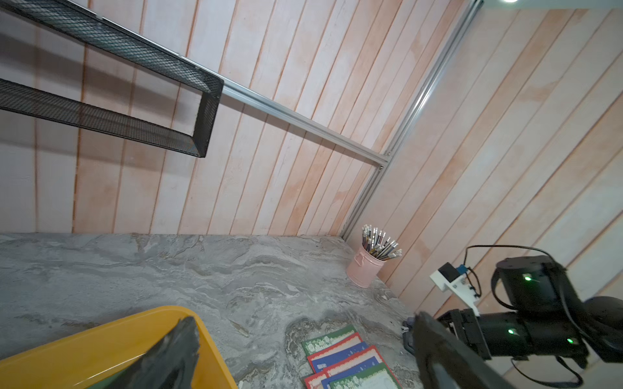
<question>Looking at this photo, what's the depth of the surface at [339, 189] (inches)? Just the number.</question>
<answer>33.6</answer>
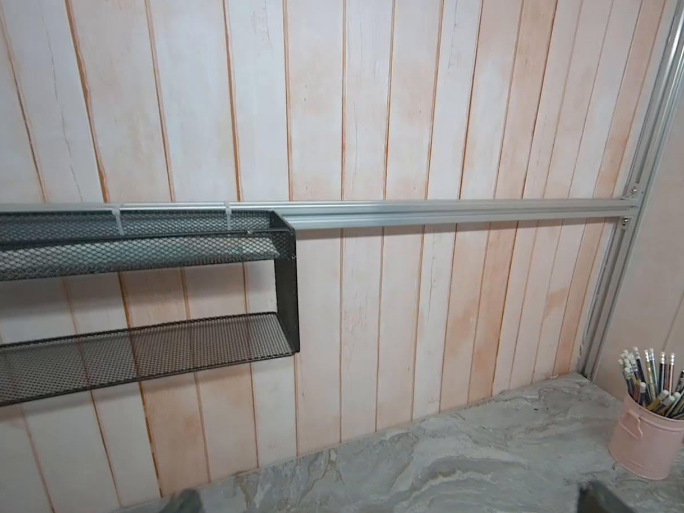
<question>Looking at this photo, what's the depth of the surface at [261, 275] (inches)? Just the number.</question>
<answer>20.3</answer>
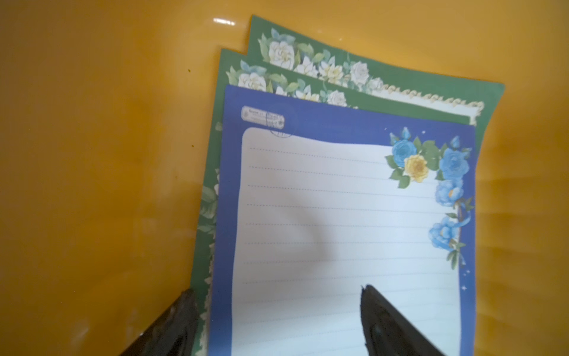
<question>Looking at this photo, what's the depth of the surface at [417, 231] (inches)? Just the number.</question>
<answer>5.1</answer>
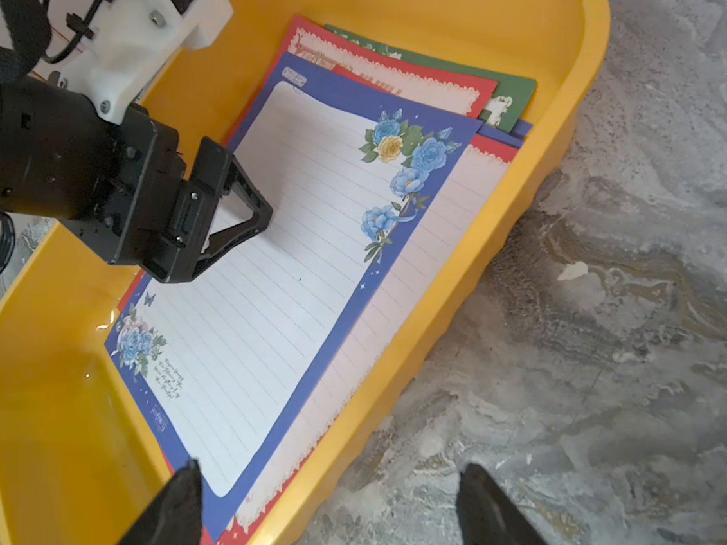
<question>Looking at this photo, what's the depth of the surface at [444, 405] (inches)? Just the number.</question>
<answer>8.2</answer>
